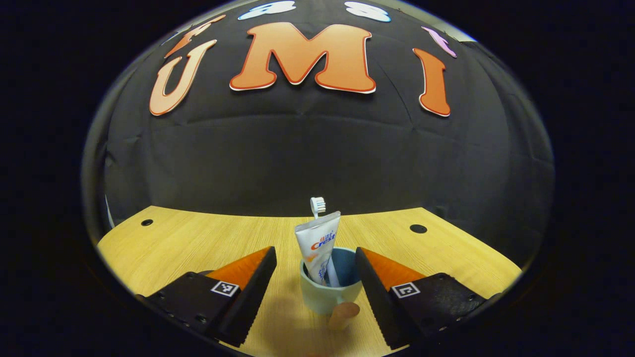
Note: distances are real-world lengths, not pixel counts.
Prompt: Tell me how far it is between point (297, 220) and point (346, 224).
Response: approximately 138 mm

Prompt: distance camera point (415, 110)
Response: approximately 375 mm

Prompt: How far off is point (424, 170) from whoever took this picture?
Response: approximately 455 mm

Prompt: Point (297, 220) farther than point (317, 76) by?
Response: approximately 130 mm

Prompt: Looking at this photo, would you say point (346, 224) is nearer to the camera than point (248, 249)? Answer yes or no.
Response: no

